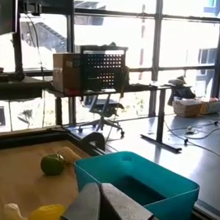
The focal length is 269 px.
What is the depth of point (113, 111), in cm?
379.8
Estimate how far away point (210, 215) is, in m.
0.39
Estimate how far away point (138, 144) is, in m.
3.44
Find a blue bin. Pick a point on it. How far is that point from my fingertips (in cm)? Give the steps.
Where the fingertips would meet: at (103, 194), depth ≈ 10.9 cm
Blue bin: at (146, 191), depth ≈ 48.3 cm
Ahead = object depth - fingertip depth = 48.3 - 10.9 = 37.4 cm
Right of the fingertips ≈ 11.5 cm
Down from the fingertips ≈ 5.8 cm
Total distance = sqrt(ahead^2 + right^2 + down^2) = sqrt(37.4^2 + 11.5^2 + 5.8^2) = 39.6 cm
